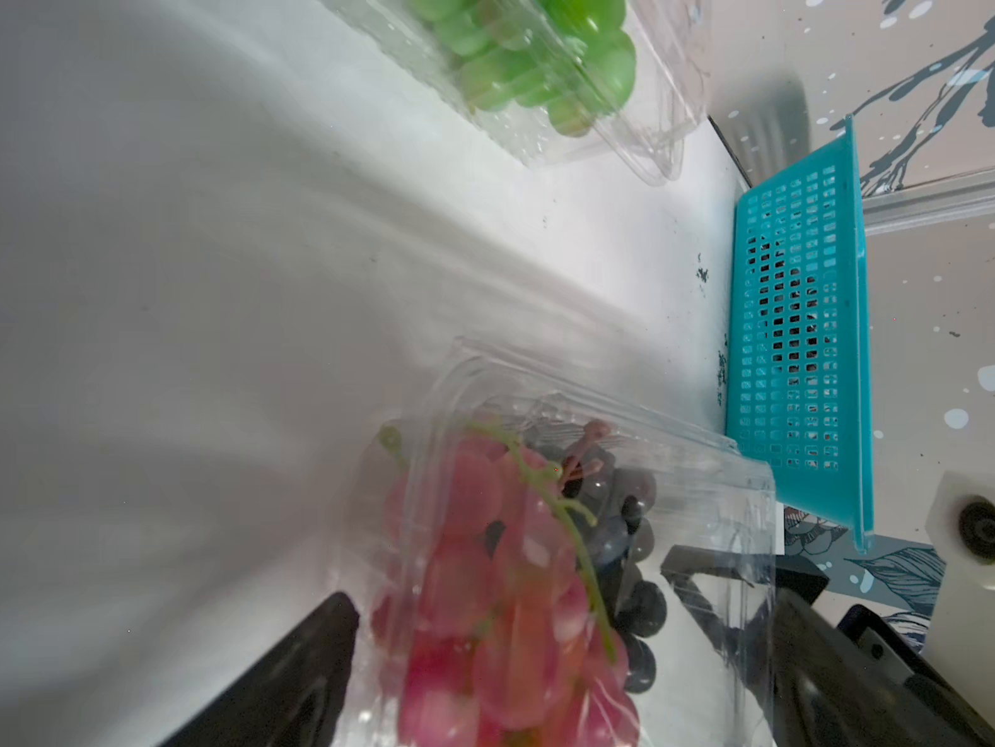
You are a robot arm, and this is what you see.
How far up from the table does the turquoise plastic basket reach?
0.107 m
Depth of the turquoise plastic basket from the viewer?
0.352 m
